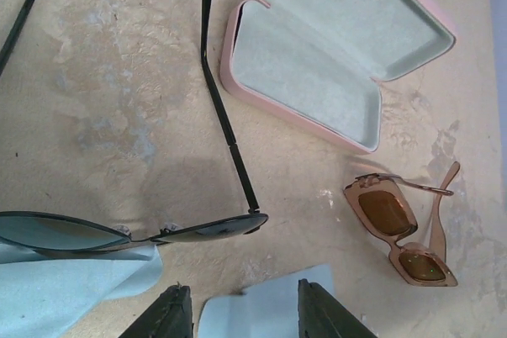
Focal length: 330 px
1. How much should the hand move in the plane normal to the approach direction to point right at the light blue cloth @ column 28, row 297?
left by 9.9 centimeters, down by 3.9 centimeters
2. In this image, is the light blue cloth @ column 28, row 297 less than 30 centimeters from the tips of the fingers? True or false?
true
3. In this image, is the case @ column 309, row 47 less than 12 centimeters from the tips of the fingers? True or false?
false
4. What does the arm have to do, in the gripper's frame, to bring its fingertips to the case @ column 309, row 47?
right by 5.6 centimeters, up by 5.8 centimeters, forward by 22.6 centimeters
